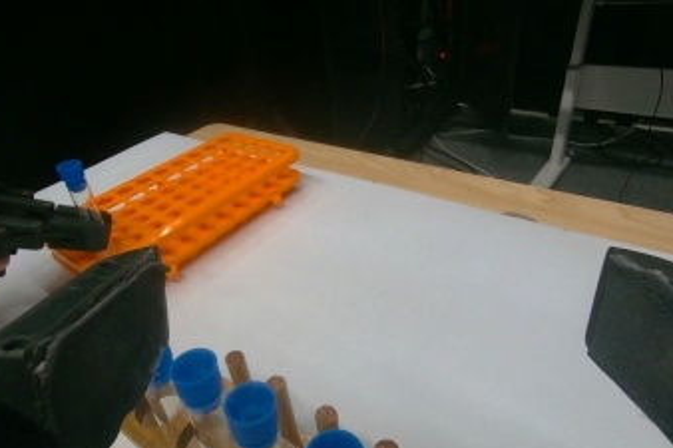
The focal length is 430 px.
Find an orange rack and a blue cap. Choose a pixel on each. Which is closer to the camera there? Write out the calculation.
Orange rack: at (184, 204), depth ≈ 40.1 cm
Blue cap: at (251, 399), depth ≈ 13.6 cm
Compare the depths: 13.6 < 40.1
Closer: blue cap
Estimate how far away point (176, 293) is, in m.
0.373
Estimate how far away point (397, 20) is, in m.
1.491
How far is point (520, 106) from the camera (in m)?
2.072
